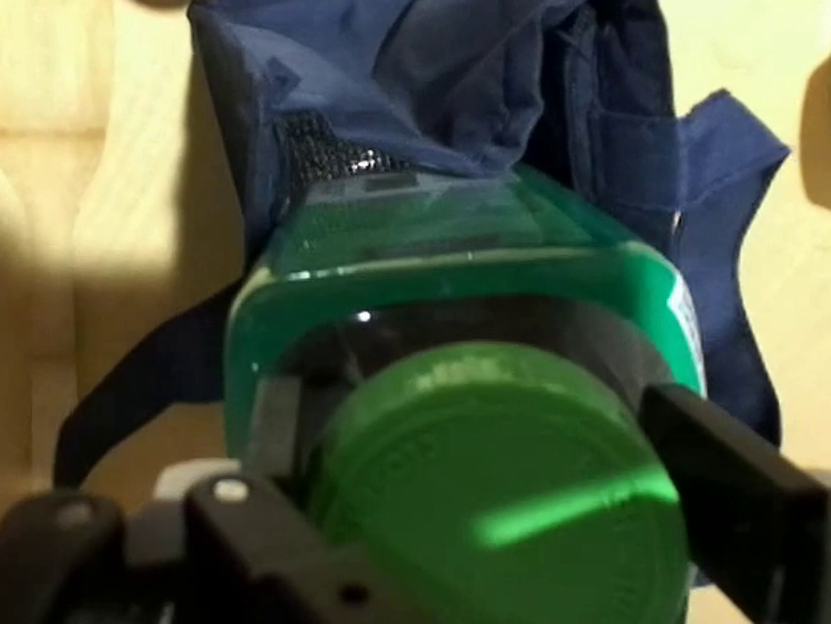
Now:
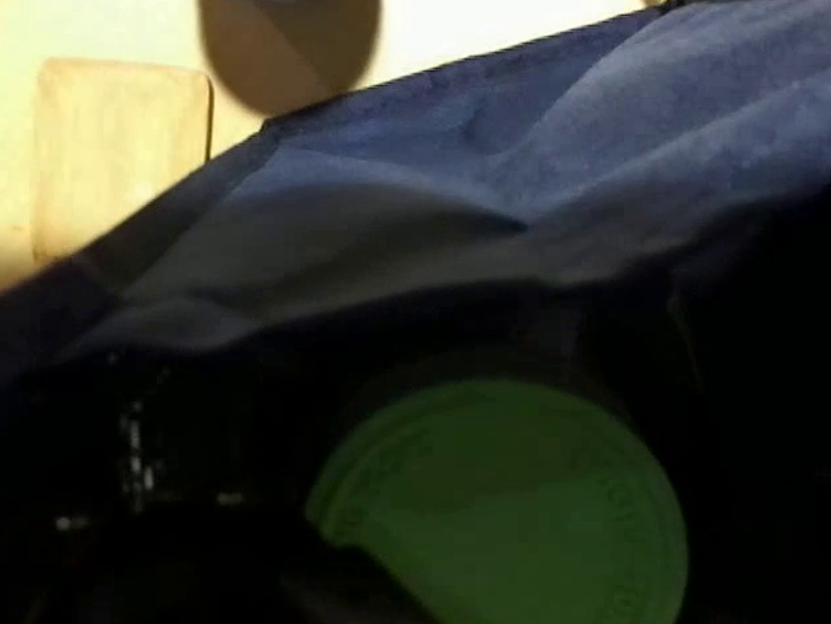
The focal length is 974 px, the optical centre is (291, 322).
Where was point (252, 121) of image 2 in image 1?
[145, 12]
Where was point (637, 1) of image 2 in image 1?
out of view
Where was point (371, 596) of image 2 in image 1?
on the gripper
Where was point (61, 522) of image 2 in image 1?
on the gripper
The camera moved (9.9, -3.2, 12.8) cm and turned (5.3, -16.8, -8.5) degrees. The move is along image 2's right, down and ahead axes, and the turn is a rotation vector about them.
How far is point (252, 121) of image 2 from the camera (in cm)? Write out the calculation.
In image 1: (145, 12)
Lens distortion: small
With the camera's turn undone = (145, 12) rotated by (-5.3, 16.8, 8.5) degrees = (472, 111)
Parallax in x = 472 - 252 = 220 px
Pixels from centre = 472 - 291 = 181 px
Depth = (focal length · move right - pixels from centre · move ahead) / parallax = (974 · 9.9 - 181 · 12.8) / 220 = (9642.6 - 2316.8) / 220 = 7325.8 / 220 = 33.3 cm
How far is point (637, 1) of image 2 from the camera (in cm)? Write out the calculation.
In image 1: out of view, so can't triangulate
Depth ≈ 31.5 cm
